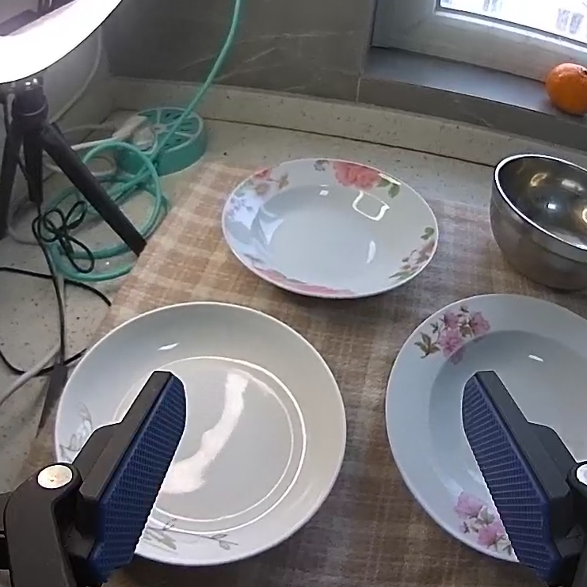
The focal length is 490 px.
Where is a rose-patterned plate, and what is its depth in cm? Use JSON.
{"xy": [329, 228], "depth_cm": 44.3}
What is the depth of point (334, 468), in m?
0.26
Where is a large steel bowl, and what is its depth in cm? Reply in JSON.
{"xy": [562, 219], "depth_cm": 42.8}
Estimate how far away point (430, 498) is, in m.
0.25
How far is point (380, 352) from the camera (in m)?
0.35
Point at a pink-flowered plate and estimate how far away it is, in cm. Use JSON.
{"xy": [569, 384], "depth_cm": 32.4}
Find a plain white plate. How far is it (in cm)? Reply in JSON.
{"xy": [208, 427], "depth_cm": 29.6}
